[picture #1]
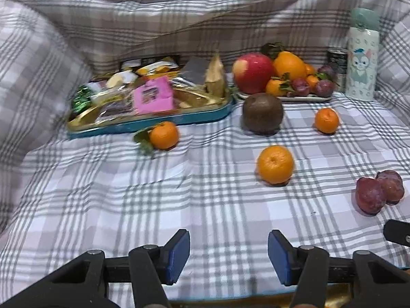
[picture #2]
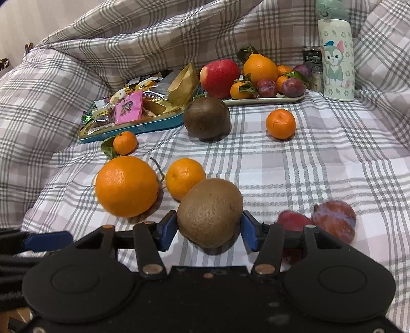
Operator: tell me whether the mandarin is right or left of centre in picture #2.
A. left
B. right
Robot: A. left
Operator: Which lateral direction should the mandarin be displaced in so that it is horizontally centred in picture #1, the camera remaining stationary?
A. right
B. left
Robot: B. left
